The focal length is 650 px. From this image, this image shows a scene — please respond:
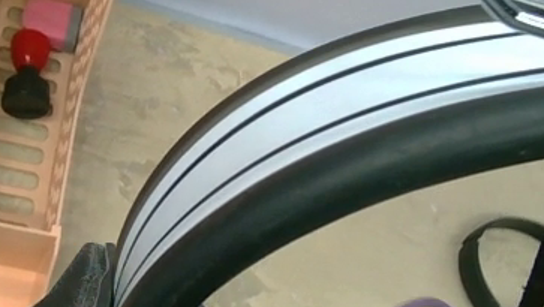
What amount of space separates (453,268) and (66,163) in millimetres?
425

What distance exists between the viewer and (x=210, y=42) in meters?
0.680

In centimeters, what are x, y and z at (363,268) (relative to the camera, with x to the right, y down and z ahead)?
(8.4, 11.1, 64.2)

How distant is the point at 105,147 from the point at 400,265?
1.028ft

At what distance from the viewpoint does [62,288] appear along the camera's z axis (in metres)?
0.105

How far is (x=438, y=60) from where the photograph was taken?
0.274 feet

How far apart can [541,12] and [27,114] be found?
1.655 feet

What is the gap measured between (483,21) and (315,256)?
1.791 ft

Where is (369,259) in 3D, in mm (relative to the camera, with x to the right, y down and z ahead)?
(91, 104, 650)

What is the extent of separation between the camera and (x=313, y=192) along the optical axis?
7.4 centimetres

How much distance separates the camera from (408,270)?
0.667 metres

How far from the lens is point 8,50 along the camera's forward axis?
0.555 metres

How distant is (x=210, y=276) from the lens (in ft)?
0.255

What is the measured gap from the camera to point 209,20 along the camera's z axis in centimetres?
69.1

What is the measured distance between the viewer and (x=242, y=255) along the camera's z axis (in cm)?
7.7

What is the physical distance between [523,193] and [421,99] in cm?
76.5

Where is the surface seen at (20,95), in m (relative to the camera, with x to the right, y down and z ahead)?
(-0.211, -0.049, 0.513)
